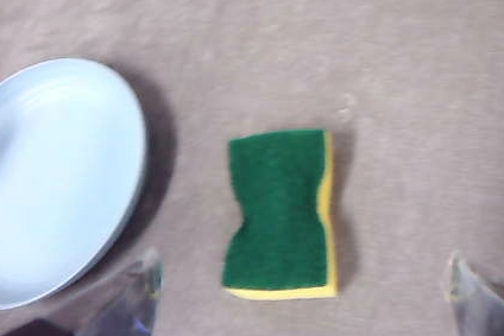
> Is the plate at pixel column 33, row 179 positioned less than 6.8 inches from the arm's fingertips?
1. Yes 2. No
2
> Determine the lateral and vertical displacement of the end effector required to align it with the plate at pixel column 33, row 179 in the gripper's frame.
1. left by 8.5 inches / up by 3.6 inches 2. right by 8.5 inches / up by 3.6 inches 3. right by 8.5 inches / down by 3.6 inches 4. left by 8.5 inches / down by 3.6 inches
4
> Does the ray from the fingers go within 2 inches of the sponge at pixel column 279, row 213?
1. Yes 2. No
2
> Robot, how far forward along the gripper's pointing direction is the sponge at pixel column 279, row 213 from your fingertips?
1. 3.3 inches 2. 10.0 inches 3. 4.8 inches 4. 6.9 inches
4
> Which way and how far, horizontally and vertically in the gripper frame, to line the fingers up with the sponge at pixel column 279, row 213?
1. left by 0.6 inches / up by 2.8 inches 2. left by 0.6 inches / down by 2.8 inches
2
